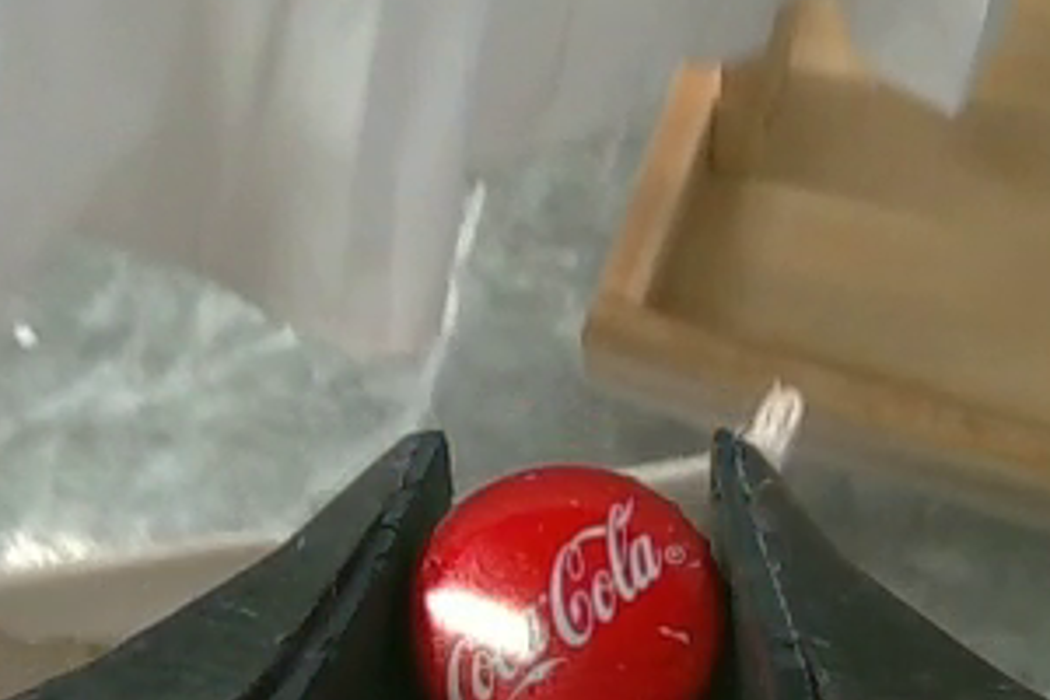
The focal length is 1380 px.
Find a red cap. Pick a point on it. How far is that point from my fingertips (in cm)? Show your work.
Where the fingertips would meet: at (575, 471), depth ~ 14.9 cm
Red cap: at (554, 537), depth ~ 11.5 cm
Ahead = object depth - fingertip depth = 11.5 - 14.9 = -3.4 cm
Right of the fingertips ~ 0.0 cm
Down from the fingertips ~ 0.1 cm
Straight-line distance = sqrt(ahead**2 + right**2 + down**2) = sqrt((-3.4)**2 + 0.0**2 + 0.1**2) = 3.4 cm
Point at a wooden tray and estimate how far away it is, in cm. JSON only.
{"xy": [1006, 292], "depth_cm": 49.6}
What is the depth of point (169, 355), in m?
0.492
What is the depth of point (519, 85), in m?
0.260
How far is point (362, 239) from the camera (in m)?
0.227
